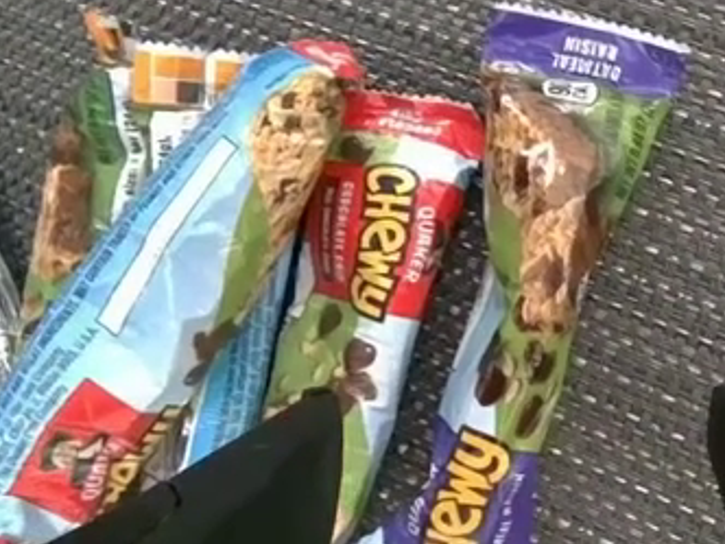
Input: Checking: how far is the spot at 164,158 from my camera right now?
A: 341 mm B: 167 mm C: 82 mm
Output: B
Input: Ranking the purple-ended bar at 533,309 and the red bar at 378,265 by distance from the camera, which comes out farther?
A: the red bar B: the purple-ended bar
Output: A
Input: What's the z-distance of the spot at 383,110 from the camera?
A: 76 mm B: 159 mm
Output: B
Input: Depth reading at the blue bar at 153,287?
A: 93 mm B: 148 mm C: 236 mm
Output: B
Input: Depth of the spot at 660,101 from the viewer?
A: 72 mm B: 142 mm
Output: B
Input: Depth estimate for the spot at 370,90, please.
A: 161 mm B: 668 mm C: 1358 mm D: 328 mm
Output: A
